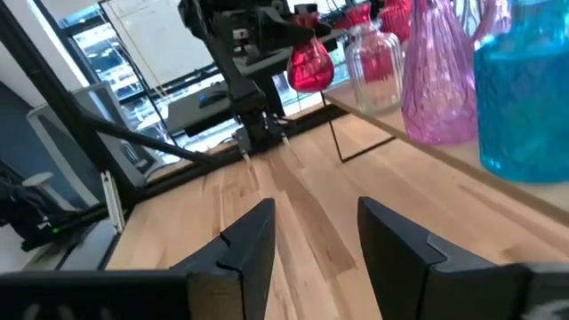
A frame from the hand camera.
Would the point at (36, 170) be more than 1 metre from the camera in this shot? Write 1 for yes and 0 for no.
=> 1
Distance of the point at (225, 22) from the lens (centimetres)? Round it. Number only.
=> 36
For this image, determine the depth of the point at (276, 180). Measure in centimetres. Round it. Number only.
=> 59
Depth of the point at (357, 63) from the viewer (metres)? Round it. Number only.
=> 0.33
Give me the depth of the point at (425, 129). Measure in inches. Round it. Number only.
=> 10
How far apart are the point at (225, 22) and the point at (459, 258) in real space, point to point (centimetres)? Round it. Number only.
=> 37
